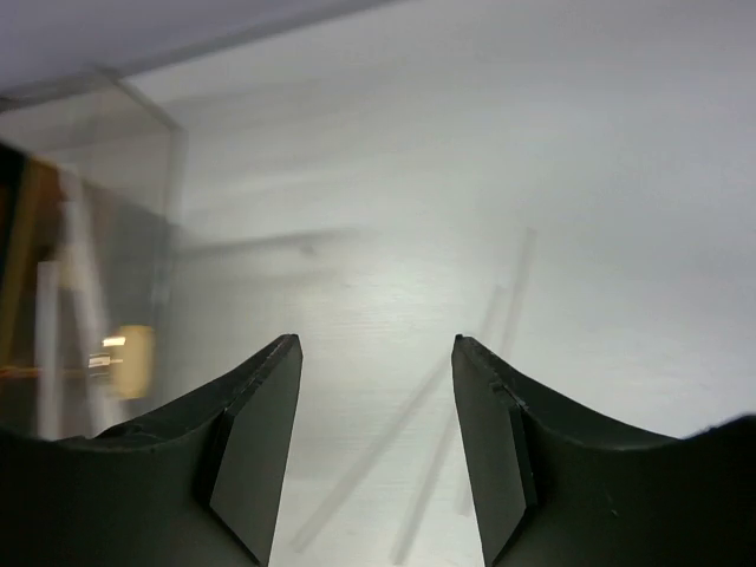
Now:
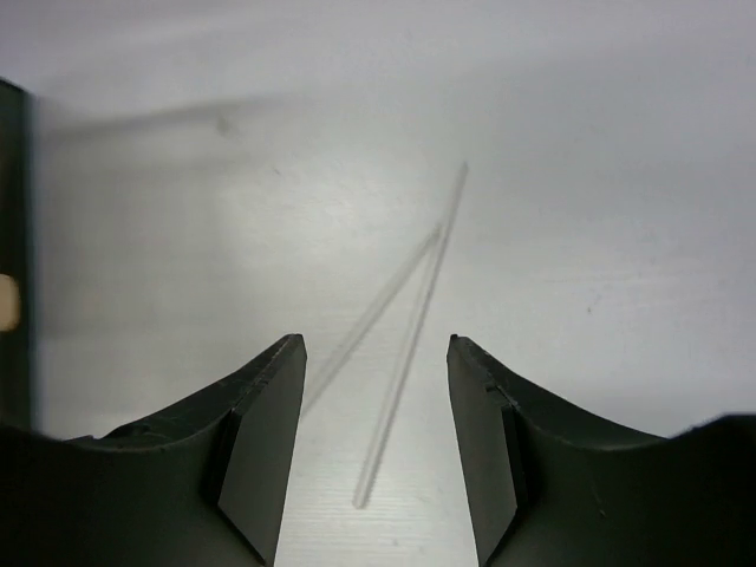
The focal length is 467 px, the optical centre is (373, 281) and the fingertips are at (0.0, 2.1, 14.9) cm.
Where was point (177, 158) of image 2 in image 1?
[266, 274]
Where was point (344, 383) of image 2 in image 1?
[389, 457]
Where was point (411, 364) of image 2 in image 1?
[447, 443]
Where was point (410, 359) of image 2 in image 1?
[448, 439]
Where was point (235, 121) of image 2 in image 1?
[317, 245]
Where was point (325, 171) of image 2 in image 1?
[386, 285]
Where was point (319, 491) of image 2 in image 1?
[362, 547]
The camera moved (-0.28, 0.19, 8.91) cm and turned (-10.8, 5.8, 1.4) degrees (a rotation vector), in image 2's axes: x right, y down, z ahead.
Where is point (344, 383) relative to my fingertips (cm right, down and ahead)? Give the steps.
In image 1: (389, 457)
Lens distortion: small
Corrected for the turn = (389, 457) rotated by (10.8, -5.8, -1.4) degrees = (345, 362)
Disparity in y = 362 - 383 = -21 px
Pixels from centre = 362 - 281 = 81 px
Depth = (focal length · move down - pixels from centre · move ahead) / disparity = (467 · 0.19 - 81 · 8.91) / (-21) = (88.73 - 721.71) / (-21) = -632.98 / (-21) = 30.1 cm
Right of the camera = (x - centre x) · depth / focal length = (344 - 373) · 30.1 / 467 = -1.9 cm
Down from the camera = (y - centre y) · depth / focal length = (383 - 281) · 30.1 / 467 = 6.6 cm
Offset = (right, down, depth) - fingertips = (-1.9, 6.6, 30.1) - (0.0, 2.1, 14.9) = (-1.9, 4.5, 15.2) cm
Between the fingers? no
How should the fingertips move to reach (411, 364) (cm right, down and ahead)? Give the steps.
In image 1: (447, 443)
Lens distortion: small
Corrected for the turn = (447, 443) rotated by (10.8, -5.8, -1.4) degrees = (399, 347)
Disparity in y = 347 - 364 = -17 px
Pixels from centre = 347 - 281 = 66 px
Depth = (focal length · move down - pixels from centre · move ahead) / disparity = (467 · 0.19 - 66 · 8.91) / (-17) = (88.73 - 588.06) / (-17) = -499.33 / (-17) = 29.4 cm
Right of the camera = (x - centre x) · depth / focal length = (411 - 373) · 29.4 / 467 = 2.4 cm
Down from the camera = (y - centre y) · depth / focal length = (364 - 281) · 29.4 / 467 = 5.2 cm
Offset = (right, down, depth) - fingertips = (2.4, 5.2, 29.4) - (0.0, 2.1, 14.9) = (2.4, 3.1, 14.5) cm
Between the fingers? no
